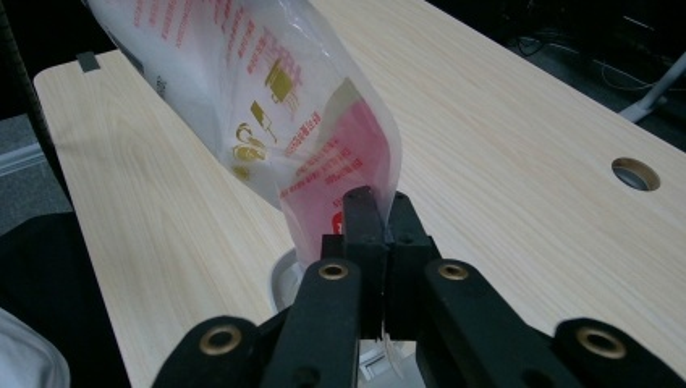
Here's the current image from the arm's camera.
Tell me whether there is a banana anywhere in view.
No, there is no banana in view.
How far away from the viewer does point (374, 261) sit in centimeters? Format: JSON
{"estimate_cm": 7.9}
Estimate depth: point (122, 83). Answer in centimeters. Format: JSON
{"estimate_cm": 45.1}
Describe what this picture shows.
Black gripper jaws are at a plastic bag with red print and a pink area, with a whitish round object partly hidden below, over a light wood-grain table.
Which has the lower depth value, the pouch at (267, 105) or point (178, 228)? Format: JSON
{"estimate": "pouch at (267, 105)"}
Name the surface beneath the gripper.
A light wood-grain tabletop.
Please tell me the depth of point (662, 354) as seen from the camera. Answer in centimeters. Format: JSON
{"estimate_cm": 27.6}
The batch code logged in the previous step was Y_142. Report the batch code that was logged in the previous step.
The batch code logged was Y_142.
